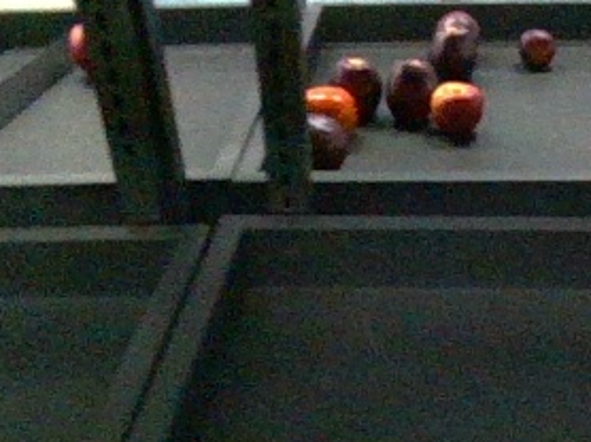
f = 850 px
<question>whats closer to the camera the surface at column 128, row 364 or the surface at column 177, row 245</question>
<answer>the surface at column 128, row 364</answer>
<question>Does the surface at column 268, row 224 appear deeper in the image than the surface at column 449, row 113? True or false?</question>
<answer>false</answer>
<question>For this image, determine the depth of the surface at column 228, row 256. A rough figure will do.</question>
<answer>about 854 mm</answer>
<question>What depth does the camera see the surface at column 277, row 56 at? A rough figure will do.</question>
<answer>about 831 mm</answer>
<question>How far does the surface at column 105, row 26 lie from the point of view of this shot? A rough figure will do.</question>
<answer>about 814 mm</answer>
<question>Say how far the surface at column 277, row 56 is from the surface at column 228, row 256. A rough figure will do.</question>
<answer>about 198 mm</answer>
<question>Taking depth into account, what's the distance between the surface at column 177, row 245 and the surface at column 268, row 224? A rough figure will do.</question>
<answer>about 95 mm</answer>
